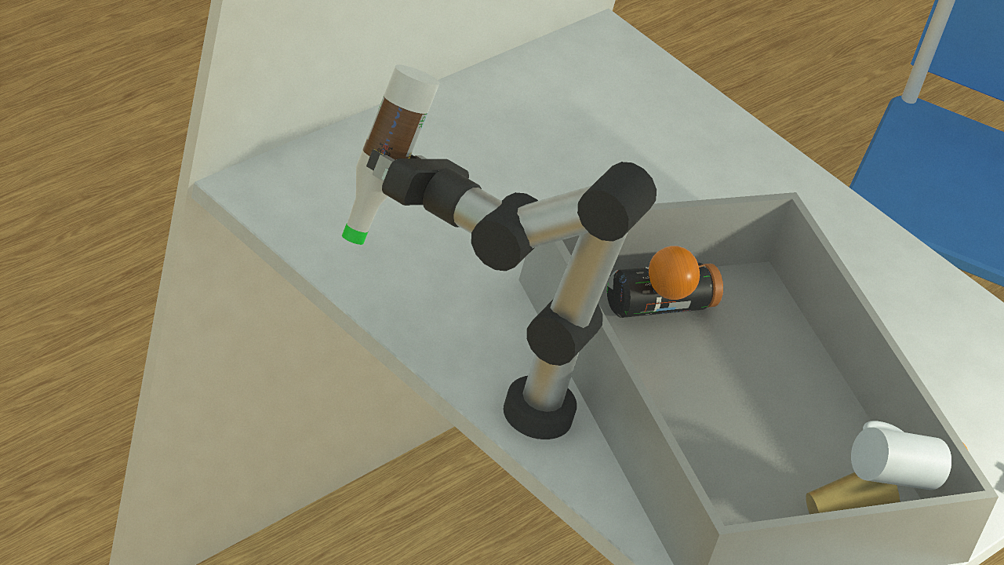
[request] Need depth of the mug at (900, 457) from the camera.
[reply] roughly 3.46m
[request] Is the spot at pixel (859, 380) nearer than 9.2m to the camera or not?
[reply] yes
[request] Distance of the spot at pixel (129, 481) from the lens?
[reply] roughly 4.19m
